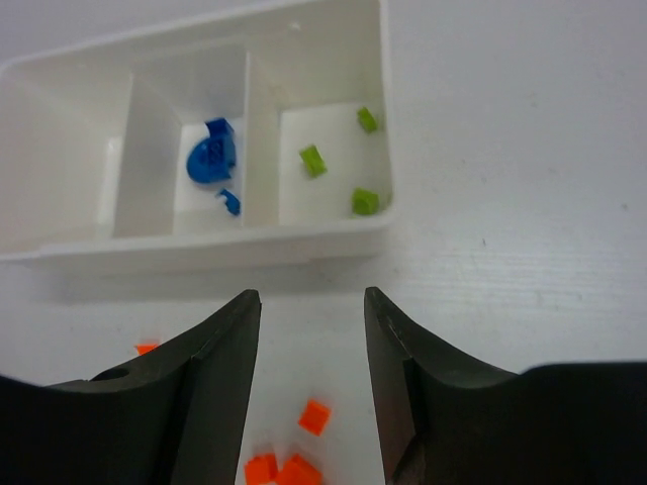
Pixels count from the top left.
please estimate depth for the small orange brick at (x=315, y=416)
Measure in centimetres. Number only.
25.2

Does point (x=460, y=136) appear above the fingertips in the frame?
yes

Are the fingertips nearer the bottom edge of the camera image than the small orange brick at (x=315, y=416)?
no

